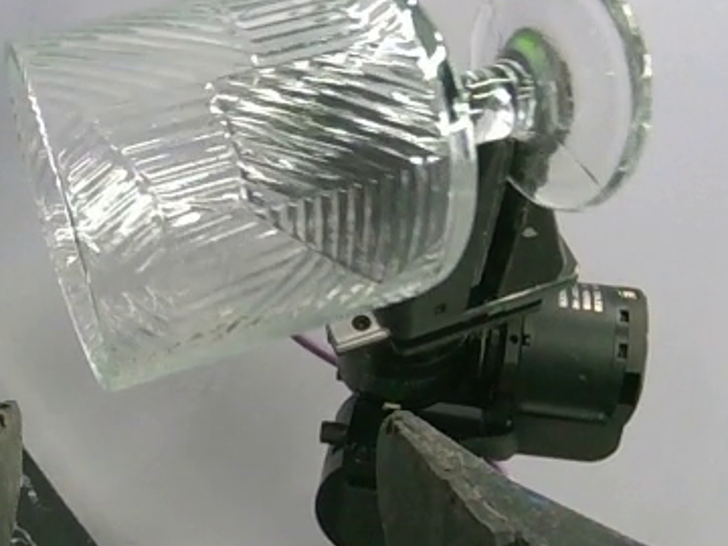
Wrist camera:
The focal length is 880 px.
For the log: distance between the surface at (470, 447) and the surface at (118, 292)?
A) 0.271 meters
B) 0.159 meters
A
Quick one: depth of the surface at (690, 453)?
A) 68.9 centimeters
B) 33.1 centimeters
A
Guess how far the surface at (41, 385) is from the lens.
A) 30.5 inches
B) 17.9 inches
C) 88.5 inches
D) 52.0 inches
A
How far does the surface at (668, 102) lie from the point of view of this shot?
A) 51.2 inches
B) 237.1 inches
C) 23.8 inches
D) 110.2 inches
C
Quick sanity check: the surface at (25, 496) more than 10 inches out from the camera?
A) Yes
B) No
A
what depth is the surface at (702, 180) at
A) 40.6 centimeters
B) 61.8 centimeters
B
